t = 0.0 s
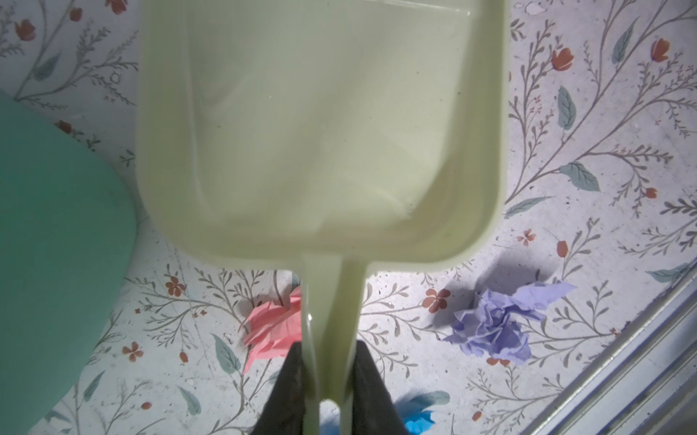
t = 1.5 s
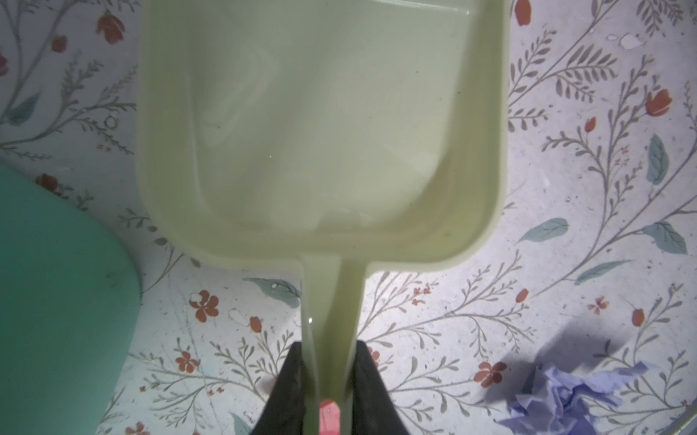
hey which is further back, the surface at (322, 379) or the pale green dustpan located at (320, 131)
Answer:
The pale green dustpan located at (320, 131).
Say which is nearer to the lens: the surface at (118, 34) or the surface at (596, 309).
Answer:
The surface at (118, 34).
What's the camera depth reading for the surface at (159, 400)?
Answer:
146 mm.
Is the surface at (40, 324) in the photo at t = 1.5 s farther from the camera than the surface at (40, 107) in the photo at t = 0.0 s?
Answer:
No.
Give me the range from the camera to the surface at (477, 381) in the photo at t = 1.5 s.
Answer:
146 mm.
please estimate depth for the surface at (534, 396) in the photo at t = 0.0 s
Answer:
181 mm.
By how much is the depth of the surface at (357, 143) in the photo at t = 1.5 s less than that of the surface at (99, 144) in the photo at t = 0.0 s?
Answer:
43 mm.
